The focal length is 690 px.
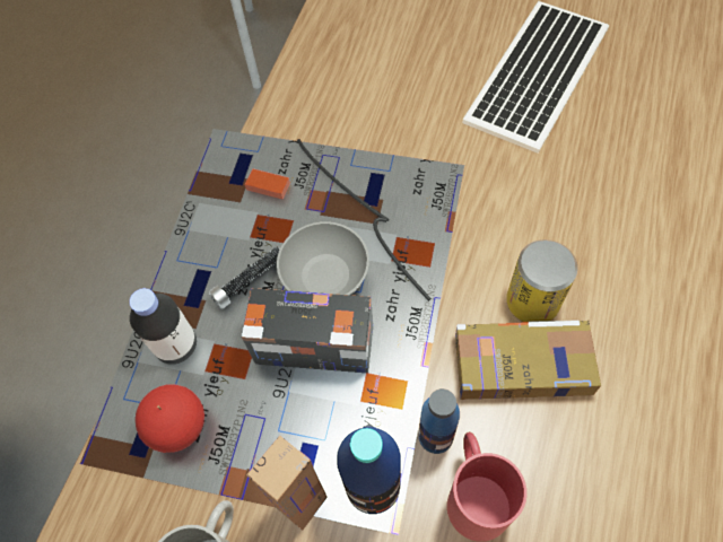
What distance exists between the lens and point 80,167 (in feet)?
7.313

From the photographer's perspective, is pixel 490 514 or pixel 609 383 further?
pixel 609 383

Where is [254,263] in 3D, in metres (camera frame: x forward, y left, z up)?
(0.978, 0.151, 0.010)

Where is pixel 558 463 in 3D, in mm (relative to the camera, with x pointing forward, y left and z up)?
(852, -243, -238)

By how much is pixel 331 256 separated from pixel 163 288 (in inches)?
9.68

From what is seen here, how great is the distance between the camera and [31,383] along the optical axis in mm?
1886

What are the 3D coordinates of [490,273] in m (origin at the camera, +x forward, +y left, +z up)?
(0.980, -0.184, -0.004)

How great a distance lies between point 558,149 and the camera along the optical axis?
3.534 ft

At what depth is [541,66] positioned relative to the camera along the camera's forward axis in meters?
1.142

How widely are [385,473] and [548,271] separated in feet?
1.083

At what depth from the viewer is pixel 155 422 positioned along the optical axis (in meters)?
0.821

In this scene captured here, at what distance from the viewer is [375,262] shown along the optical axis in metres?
0.995

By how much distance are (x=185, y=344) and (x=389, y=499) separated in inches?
13.26

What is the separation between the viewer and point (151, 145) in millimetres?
2260

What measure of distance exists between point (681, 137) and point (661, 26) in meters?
0.242

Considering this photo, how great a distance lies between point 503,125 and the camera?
1083mm

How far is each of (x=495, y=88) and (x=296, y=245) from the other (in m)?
0.427

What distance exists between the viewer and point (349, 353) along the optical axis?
85.9 centimetres

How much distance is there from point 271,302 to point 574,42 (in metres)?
0.698
